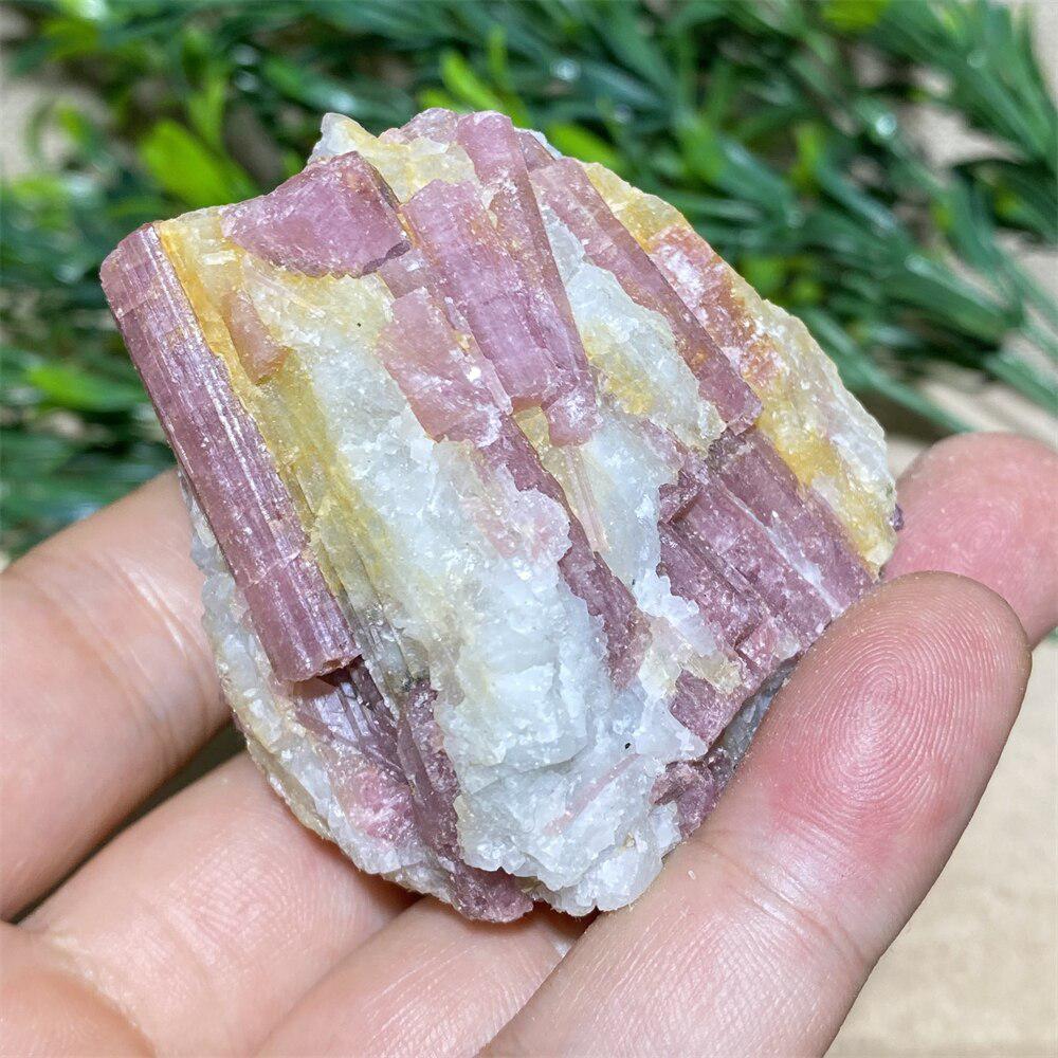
<question>I'm curious how wide the pink tourmaline crystal at pixel (496, 504) is. In inches, please.</question>
<answer>1.9 in</answer>
<question>From where this photo was taken, how far away is the pink tourmaline crystal at pixel (496, 504) (inches)?</question>
<answer>5.2 in</answer>
